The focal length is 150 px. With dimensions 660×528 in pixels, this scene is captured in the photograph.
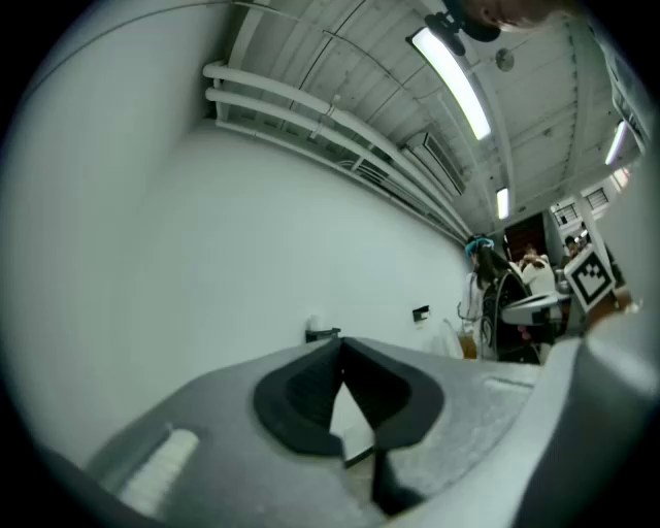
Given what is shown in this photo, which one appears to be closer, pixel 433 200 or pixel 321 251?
pixel 321 251

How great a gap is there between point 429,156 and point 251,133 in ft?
6.10

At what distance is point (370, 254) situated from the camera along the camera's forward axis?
1.46 meters

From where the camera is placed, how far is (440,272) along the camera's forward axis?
223.2 cm

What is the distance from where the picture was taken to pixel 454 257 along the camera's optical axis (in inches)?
112.56

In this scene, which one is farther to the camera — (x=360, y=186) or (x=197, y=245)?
(x=360, y=186)

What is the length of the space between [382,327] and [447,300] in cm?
161.7

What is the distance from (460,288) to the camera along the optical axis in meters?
2.63

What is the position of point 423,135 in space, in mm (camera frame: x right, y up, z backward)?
(965, 1371, -1270)

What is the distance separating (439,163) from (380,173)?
30.36 inches

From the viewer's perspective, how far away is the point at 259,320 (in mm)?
794

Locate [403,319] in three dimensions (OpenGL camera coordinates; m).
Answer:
(0.705, -0.583, -1.449)

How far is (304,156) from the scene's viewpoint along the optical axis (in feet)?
4.56

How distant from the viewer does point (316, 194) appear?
1321 millimetres

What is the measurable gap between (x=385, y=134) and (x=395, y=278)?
1.59 meters

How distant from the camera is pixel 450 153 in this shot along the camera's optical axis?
1499 millimetres

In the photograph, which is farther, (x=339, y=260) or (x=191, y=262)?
(x=339, y=260)

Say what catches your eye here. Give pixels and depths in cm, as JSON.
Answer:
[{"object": "roll", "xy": [314, 324], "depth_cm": 96.7}]
